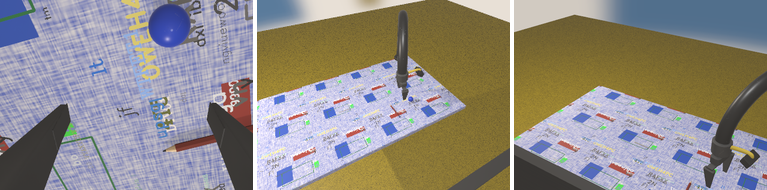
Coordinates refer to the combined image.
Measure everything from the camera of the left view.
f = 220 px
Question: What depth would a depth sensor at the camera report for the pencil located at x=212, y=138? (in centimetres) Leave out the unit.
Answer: 23.3

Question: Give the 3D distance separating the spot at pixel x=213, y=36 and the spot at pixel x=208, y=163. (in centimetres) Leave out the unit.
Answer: 15.2

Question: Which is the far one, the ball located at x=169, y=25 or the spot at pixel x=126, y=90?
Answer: spot at pixel x=126, y=90

